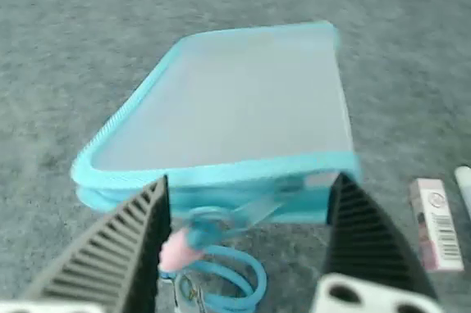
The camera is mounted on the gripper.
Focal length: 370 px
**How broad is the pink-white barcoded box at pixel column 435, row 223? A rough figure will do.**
I'd estimate 2 centimetres.

